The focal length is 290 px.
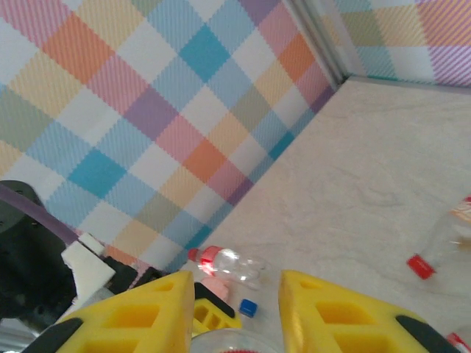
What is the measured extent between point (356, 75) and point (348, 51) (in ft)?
0.26

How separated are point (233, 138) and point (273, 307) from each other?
0.68 meters

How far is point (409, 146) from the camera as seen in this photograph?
20.69 inches

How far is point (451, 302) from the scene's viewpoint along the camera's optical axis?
0.36 m

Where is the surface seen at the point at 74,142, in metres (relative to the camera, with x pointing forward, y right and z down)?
(0.578, -0.316, -0.071)

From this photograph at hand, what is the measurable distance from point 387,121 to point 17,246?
631mm

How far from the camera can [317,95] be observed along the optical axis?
80.1cm

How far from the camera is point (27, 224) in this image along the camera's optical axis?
180 mm

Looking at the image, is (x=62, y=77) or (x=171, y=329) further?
(x=62, y=77)

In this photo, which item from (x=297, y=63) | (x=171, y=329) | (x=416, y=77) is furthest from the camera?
(x=297, y=63)

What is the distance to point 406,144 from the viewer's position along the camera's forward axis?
1.738 feet

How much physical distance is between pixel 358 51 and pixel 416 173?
1.127ft

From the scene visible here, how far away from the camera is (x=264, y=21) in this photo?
0.66m

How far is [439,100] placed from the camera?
0.54 m

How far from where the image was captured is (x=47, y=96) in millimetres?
531

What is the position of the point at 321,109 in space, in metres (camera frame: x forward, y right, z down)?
(0.751, 0.232, -0.176)

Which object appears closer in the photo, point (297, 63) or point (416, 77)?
point (416, 77)
